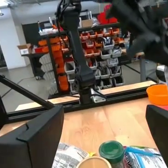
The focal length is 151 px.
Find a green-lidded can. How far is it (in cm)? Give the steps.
Pixel: (111, 150)
Edges: (99, 154), (124, 154)
Size in pixels = 124 - 99 = 25 px
Actual size ≈ 4.1 cm
Depth = focal length × actual size / size in pixels = 151 × 4.1 / 25 = 24.8 cm
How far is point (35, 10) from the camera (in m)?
4.83
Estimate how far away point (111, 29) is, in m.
2.22
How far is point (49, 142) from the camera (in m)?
0.08
